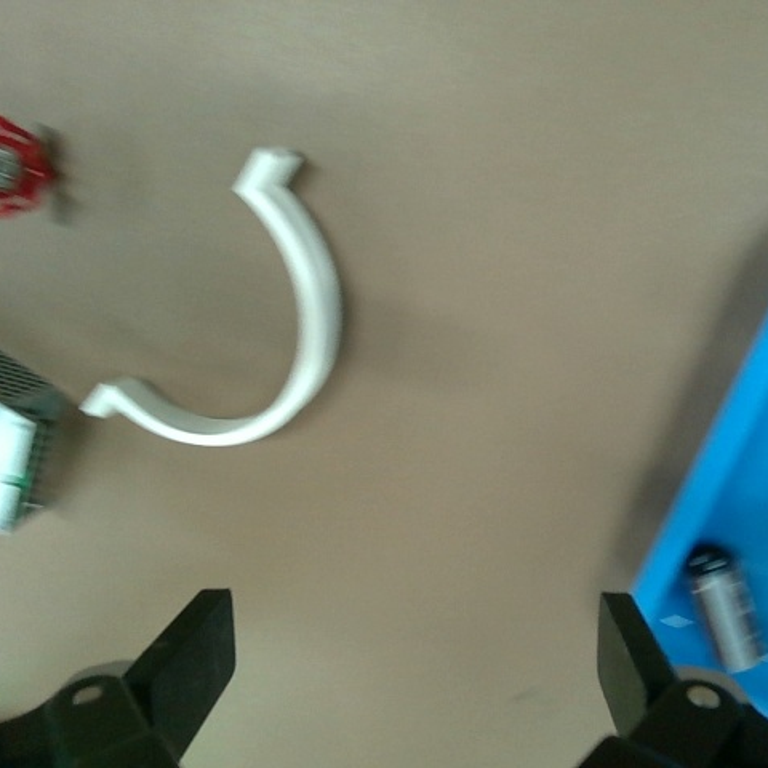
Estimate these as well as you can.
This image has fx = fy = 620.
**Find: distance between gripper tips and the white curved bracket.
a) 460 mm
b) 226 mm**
b) 226 mm

